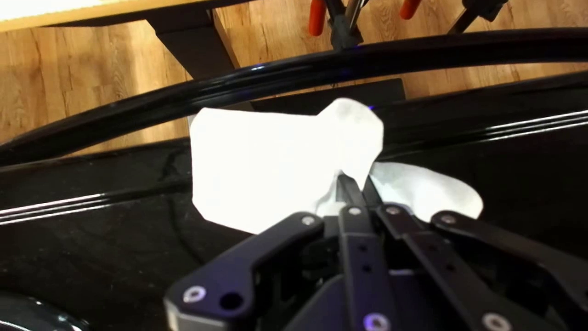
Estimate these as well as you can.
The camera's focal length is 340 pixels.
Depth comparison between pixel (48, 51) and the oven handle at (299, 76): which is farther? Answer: Pixel (48, 51)
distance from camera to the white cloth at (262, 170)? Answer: 16.8 centimeters
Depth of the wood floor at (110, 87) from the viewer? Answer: 112.6 centimeters
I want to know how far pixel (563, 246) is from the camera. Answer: 17.5 centimeters
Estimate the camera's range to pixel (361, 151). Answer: 16.1 centimeters
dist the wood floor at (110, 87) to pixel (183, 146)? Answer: 113.1 centimeters
